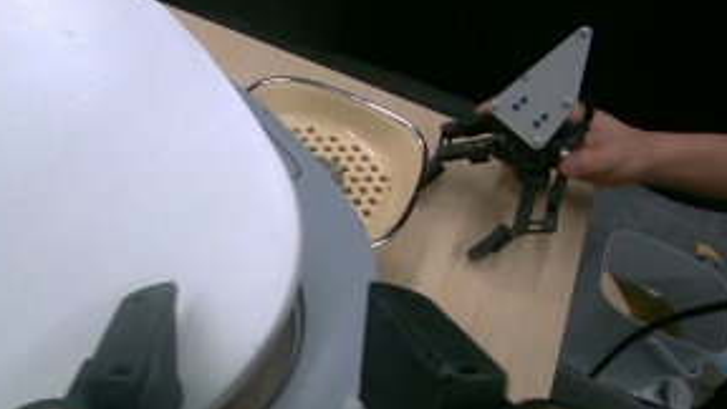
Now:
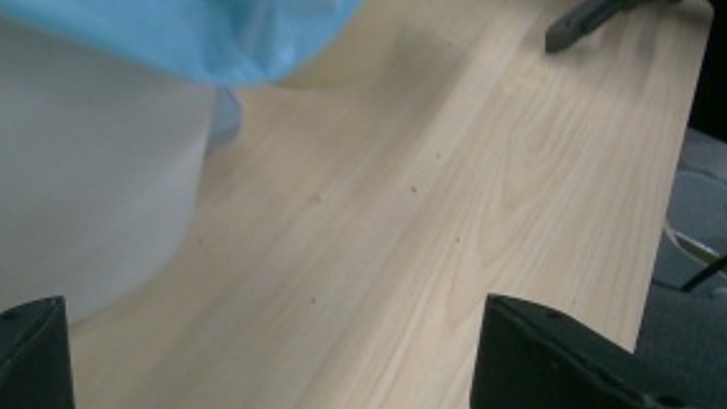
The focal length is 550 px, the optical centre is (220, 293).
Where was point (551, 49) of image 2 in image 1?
[473, 259]
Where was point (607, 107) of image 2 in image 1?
[513, 303]
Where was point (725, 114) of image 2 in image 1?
hidden
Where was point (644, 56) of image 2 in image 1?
[542, 246]
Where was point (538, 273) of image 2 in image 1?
out of view
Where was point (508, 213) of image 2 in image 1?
out of view
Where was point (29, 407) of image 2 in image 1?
on the gripper
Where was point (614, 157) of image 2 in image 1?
[517, 350]
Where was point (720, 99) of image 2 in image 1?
hidden
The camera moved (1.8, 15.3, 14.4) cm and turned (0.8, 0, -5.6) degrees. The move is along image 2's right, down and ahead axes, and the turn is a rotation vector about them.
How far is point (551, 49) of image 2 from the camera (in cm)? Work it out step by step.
Same point in image 1: (473, 259)
Lens distortion: small
Without the rotation = (473, 259) rotated by (-0.8, 0, 5.6) degrees = (475, 292)
Disparity in y = 292 - 49 = 243 px
Pixels from centre = 292 - 293 = -1 px
Depth = (focal length · move down - pixels from centre · move ahead) / disparity = (550 · 15.3 - (-1) · 14.4) / 243 = (8415 - (-14.4)) / 243 = 8429.4 / 243 = 34.7 cm
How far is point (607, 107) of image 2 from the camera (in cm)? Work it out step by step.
Same point in image 1: (513, 303)
Lens distortion: small
Without the rotation = (513, 303) rotated by (-0.8, 0, 5.6) degrees = (510, 339)
Disparity in y = 339 - 107 = 232 px
Pixels from centre = 339 - 293 = 46 px
Depth = (focal length · move down - pixels from centre · move ahead) / disparity = (550 · 15.3 - 46 · 14.4) / 232 = (8415 - 662.4) / 232 = 7752.6 / 232 = 33.4 cm
